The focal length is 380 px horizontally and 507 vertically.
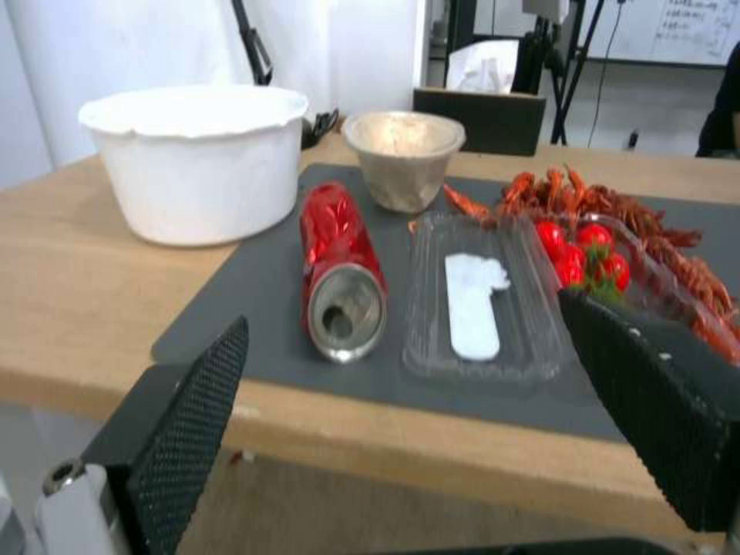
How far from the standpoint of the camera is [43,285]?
1.087 feet

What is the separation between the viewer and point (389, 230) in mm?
419

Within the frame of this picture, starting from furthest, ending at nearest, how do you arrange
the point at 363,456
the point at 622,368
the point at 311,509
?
the point at 311,509 > the point at 363,456 > the point at 622,368

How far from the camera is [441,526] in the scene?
99.3cm

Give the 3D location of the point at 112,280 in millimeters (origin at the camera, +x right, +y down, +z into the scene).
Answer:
(-231, 1, 337)

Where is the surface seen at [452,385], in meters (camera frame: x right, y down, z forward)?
(0.056, 0.052, 0.247)

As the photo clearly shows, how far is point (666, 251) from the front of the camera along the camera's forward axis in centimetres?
33.6

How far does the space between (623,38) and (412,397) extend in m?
2.554

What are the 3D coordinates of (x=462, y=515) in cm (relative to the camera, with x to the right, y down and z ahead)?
(26.1, 48.4, 101.8)

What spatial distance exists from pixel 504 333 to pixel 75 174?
602mm

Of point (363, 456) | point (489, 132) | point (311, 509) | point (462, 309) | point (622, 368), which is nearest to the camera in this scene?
point (622, 368)

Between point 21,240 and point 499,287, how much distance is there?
0.482 metres

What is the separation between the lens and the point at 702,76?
2202 mm

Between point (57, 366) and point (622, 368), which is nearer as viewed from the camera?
point (622, 368)

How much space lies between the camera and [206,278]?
0.344 metres

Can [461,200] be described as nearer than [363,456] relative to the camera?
No

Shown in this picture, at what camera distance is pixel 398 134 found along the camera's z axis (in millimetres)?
540

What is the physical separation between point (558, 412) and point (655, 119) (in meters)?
2.817

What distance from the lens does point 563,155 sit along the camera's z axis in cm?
70.0

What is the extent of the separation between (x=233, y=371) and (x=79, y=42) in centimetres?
102.5

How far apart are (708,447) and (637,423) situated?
0.018m

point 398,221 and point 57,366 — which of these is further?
point 398,221

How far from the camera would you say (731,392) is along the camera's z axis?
71 millimetres
